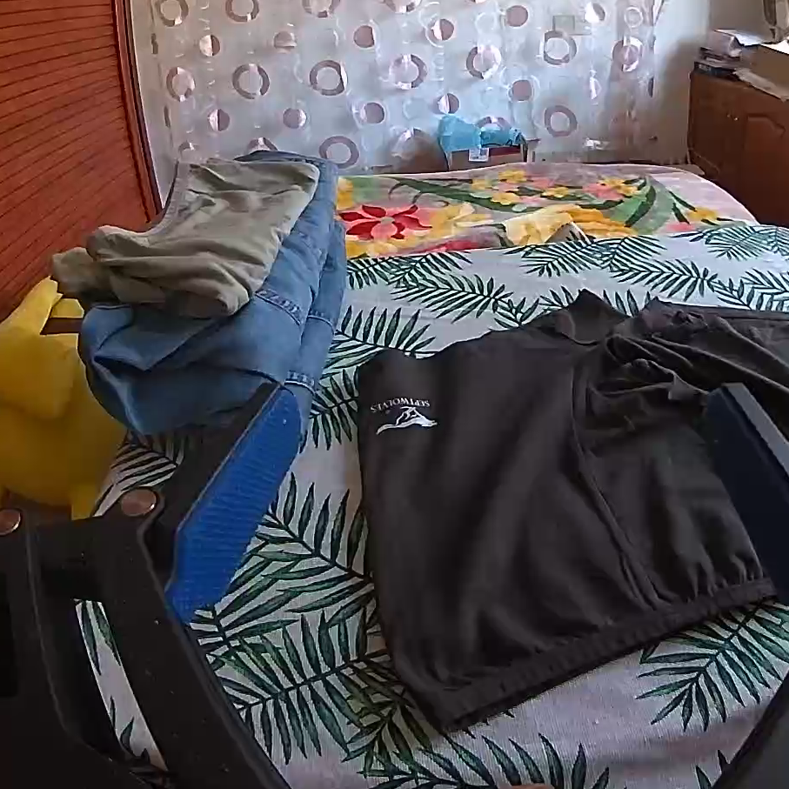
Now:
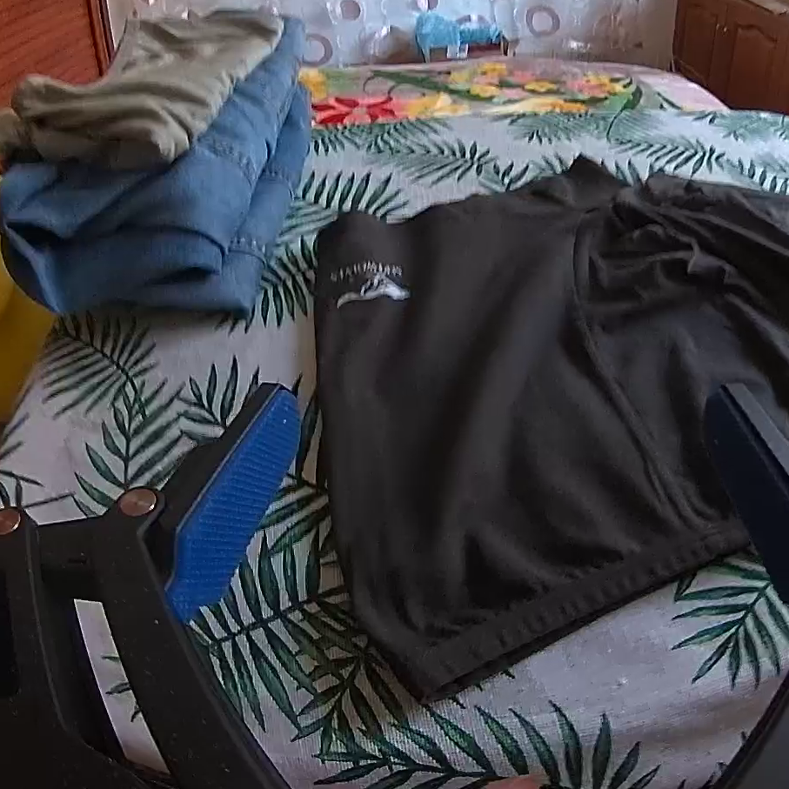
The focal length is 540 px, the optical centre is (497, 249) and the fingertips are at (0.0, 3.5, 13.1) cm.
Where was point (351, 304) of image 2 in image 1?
[388, 431]
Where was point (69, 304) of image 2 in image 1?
[148, 426]
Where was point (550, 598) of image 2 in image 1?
[541, 659]
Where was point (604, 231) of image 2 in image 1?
[600, 364]
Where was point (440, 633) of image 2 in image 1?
[457, 682]
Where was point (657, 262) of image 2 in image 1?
[641, 393]
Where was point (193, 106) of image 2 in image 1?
[250, 265]
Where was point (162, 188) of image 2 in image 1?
[227, 335]
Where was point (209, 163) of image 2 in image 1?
[265, 313]
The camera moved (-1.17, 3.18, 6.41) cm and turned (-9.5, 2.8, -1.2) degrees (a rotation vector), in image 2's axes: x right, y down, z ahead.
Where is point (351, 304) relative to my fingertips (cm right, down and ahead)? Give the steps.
In image 1: (388, 431)
Lens distortion: too large to triangulate
Depth by eye ≈ 27.6 cm
Right of the camera ≈ -7.7 cm
Down from the camera ≈ 2.9 cm
From the fingertips = (right, down, depth) - fingertips = (-7.7, 2.9, 27.6) - (0.0, 3.5, 13.1) = (-7.7, -0.6, 14.5) cm
Between the fingers? no
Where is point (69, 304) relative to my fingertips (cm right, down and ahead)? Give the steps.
In image 1: (148, 426)
Lens distortion: too large to triangulate
Depth by eye ≈ 22.2 cm
Right of the camera ≈ -23.1 cm
Down from the camera ≈ 3.0 cm
From the fingertips = (right, down, depth) - fingertips = (-23.1, 3.0, 22.2) - (0.0, 3.5, 13.1) = (-23.1, -0.5, 9.1) cm
Between the fingers? no
